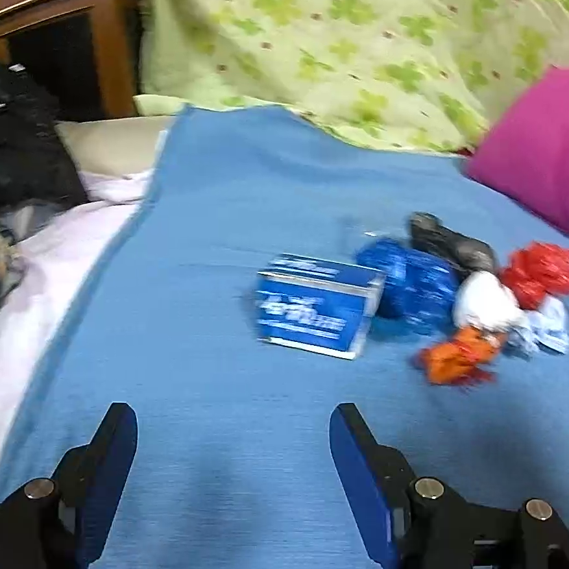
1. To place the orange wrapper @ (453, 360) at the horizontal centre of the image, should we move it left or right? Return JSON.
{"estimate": "left"}
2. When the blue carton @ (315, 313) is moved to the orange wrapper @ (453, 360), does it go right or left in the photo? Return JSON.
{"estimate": "right"}
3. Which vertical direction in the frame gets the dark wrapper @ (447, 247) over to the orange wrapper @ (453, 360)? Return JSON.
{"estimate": "down"}
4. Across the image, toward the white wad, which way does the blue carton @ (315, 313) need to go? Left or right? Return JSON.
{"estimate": "right"}
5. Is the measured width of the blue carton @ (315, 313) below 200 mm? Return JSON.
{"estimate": true}
